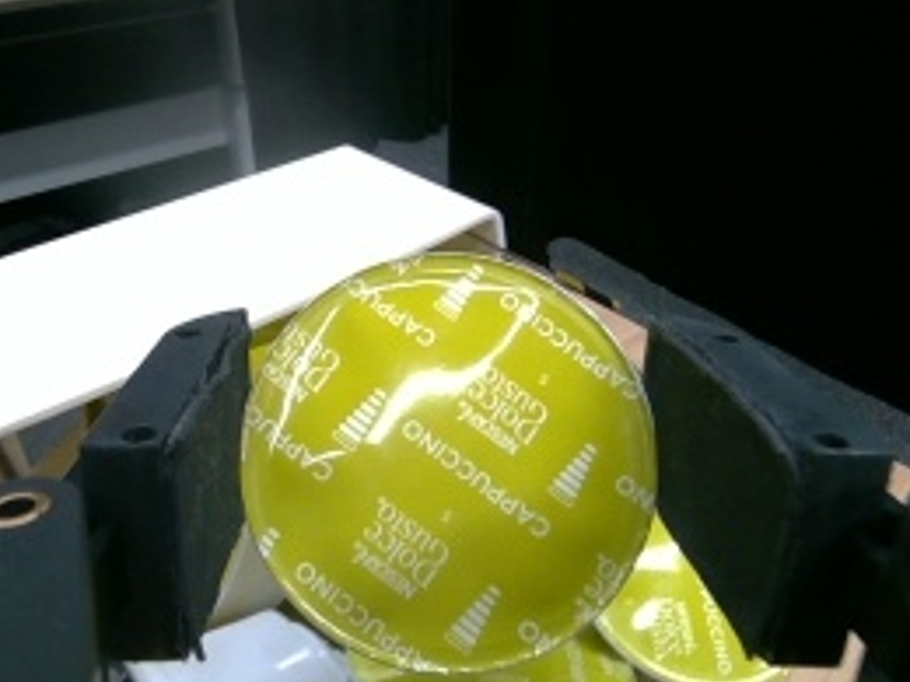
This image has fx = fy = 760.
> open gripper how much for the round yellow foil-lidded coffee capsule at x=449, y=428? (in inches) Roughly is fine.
around 2 in
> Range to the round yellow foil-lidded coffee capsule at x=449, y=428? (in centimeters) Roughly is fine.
around 8 cm
